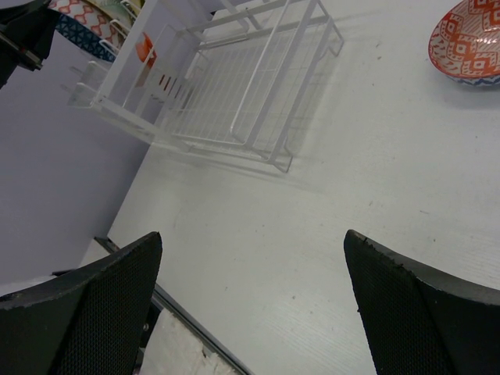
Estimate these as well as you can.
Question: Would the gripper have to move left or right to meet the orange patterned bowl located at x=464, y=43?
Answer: Right for the orange patterned bowl located at x=464, y=43.

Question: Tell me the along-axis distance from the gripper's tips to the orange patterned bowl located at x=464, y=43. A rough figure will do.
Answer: 29cm or so.

